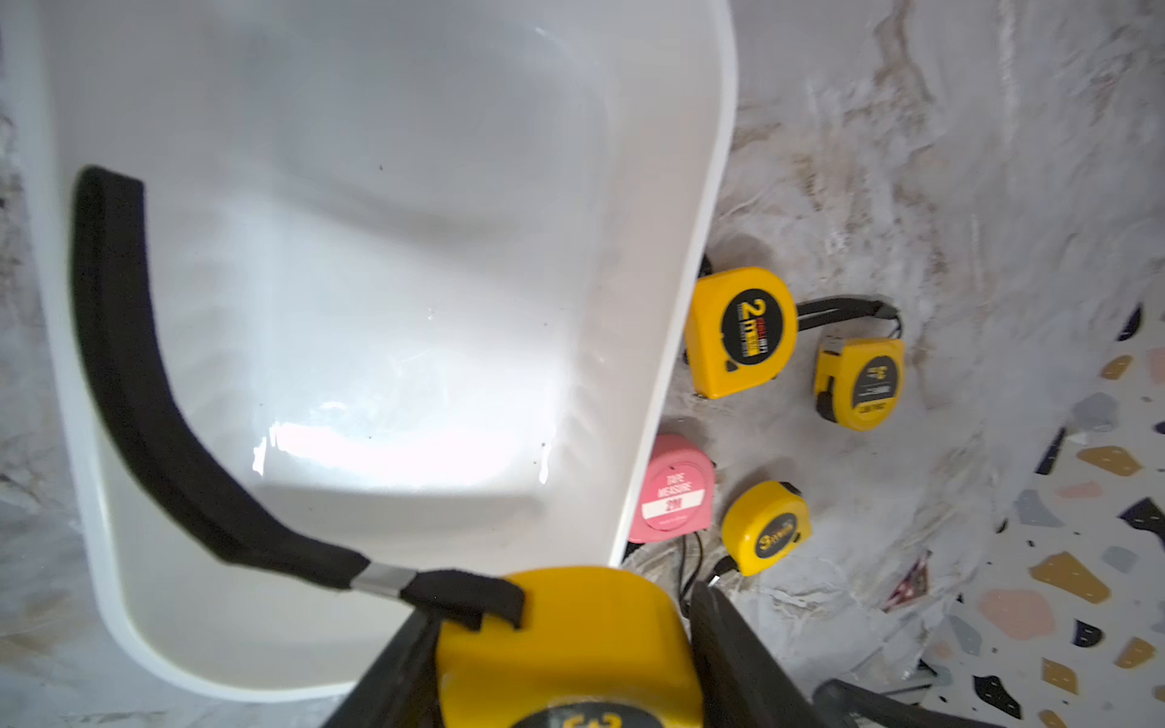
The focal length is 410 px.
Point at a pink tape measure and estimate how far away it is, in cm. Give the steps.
Pixel: (673, 511)
Endpoints: (667, 539), (693, 444)
Apparent span = sqrt((693 - 667)**2 + (539 - 444)**2) = 98 px
Real span ~ 5.7 cm
Distance = focal length * real span / apparent span = 410 * 5.7 / 98 = 23.8 cm
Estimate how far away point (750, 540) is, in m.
0.26
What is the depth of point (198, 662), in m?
0.13
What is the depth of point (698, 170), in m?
0.13
